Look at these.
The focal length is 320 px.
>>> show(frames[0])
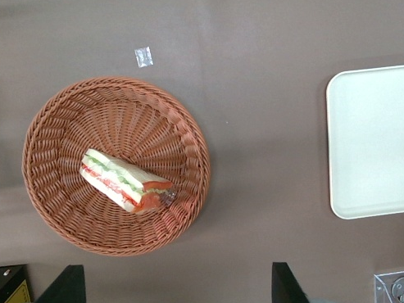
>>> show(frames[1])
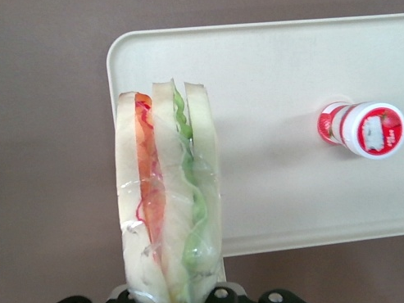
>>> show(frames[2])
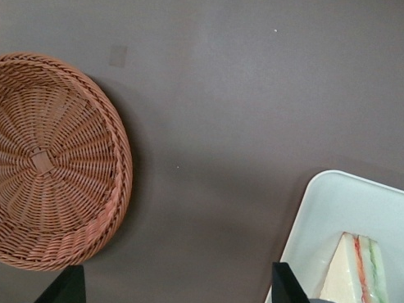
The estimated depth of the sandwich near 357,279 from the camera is 38 cm.
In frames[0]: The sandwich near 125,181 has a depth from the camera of 46 cm.
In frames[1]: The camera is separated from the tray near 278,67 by 36 cm.
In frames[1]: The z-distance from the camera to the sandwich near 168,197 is 13 cm.
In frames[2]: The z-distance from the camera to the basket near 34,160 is 46 cm.
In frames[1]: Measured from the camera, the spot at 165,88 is 17 cm away.
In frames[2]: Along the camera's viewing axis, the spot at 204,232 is 45 cm out.
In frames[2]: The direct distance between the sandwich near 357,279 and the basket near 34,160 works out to 46 cm.
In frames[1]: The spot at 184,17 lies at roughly 34 cm from the camera.
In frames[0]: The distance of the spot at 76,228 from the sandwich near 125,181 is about 15 cm.
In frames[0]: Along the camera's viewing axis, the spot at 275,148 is 56 cm out.
